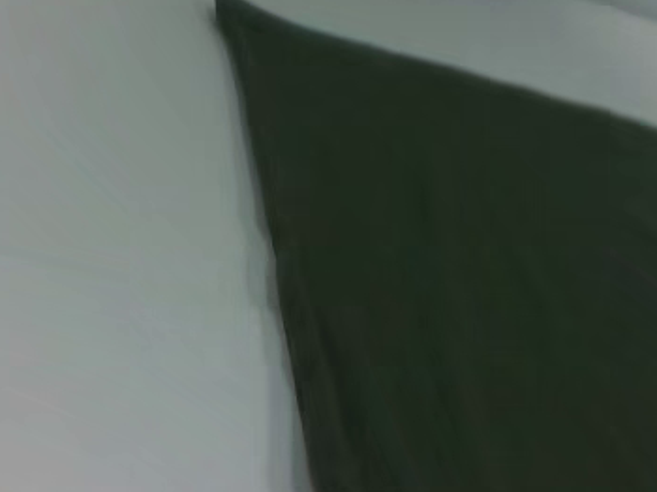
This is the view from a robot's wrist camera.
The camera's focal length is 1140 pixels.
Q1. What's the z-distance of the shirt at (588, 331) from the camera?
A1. 44.0 cm

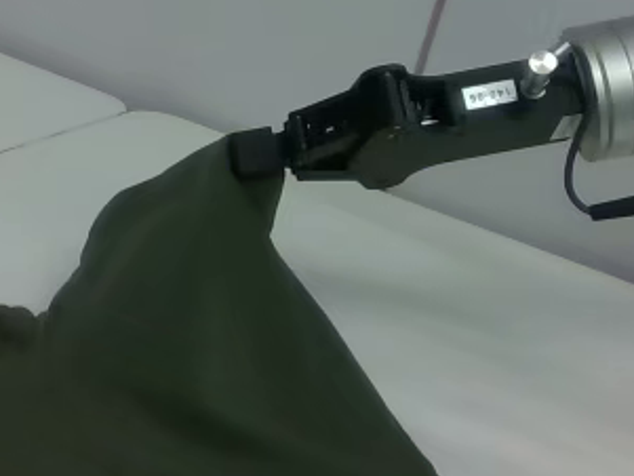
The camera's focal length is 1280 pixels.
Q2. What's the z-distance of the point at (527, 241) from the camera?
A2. 84.1 cm

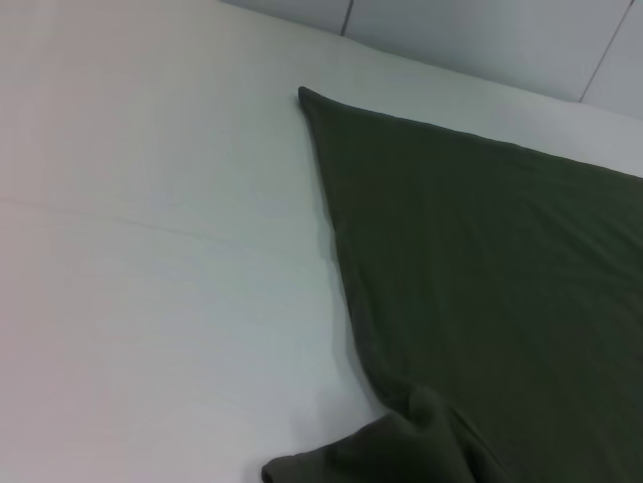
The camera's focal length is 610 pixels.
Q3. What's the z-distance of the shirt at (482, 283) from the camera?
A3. 39.2 cm

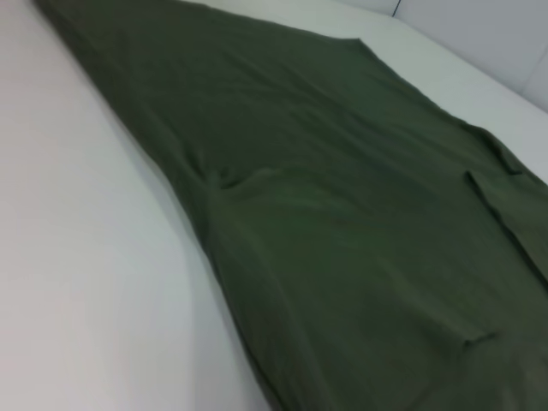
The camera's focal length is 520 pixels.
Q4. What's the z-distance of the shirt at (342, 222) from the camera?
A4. 37.0 cm

